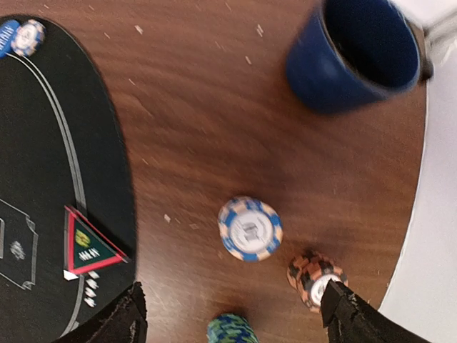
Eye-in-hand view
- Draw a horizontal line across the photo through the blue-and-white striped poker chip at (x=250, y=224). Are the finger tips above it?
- no
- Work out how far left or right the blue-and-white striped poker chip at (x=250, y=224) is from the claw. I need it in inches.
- right: 0.4 inches
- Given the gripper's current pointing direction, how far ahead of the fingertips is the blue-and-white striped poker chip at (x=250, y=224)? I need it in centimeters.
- about 6.6 centimeters
